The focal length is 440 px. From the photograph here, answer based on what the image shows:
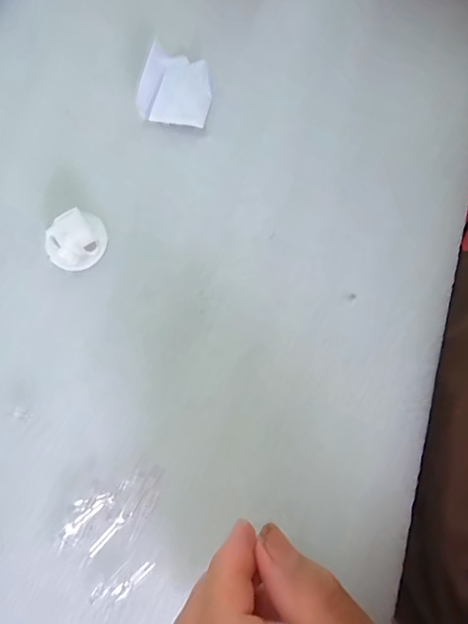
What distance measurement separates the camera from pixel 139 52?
0.841ft

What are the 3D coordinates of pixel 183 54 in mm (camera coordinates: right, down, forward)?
(-29, -147, 255)

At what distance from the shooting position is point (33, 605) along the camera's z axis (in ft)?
0.660

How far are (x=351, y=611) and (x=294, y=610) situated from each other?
0.76 inches

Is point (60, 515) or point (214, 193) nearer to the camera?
point (60, 515)

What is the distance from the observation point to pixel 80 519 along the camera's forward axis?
0.207 meters

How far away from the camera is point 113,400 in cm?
22.3

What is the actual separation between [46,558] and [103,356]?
9.9 centimetres

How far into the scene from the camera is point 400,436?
0.708 ft

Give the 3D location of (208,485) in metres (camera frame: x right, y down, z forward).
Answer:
(-0.012, 0.085, 0.214)

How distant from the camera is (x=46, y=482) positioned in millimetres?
212

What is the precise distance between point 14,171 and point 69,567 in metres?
0.208

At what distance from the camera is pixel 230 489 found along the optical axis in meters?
0.215

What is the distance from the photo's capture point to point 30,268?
23.4 centimetres

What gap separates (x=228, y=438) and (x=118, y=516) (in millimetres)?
63

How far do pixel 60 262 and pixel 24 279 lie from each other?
0.068 ft

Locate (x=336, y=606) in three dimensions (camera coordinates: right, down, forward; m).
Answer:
(0.035, 0.101, 0.147)

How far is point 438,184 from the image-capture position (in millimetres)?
239

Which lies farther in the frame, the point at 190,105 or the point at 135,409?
the point at 190,105

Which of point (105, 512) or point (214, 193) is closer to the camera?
point (105, 512)

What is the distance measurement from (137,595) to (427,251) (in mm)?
221
